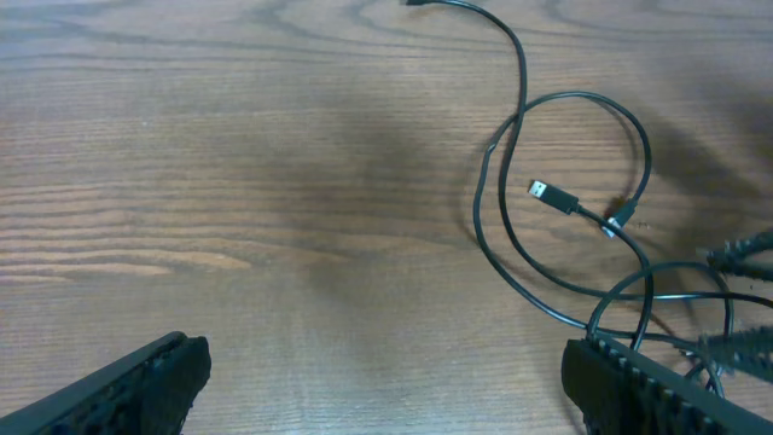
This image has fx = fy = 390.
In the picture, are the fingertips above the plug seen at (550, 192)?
No
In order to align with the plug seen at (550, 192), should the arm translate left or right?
Right
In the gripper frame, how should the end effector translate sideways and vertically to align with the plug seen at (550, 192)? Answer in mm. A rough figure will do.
137 mm right, 55 mm down
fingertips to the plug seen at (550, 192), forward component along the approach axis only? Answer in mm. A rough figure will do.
238 mm
